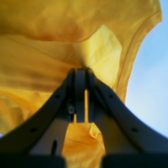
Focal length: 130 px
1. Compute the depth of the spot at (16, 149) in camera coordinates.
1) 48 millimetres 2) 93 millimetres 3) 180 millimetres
1
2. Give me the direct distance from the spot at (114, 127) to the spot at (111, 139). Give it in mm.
12 millimetres
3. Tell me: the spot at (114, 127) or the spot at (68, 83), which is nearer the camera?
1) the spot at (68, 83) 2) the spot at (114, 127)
2
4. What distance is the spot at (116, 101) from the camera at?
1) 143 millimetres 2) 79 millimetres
2
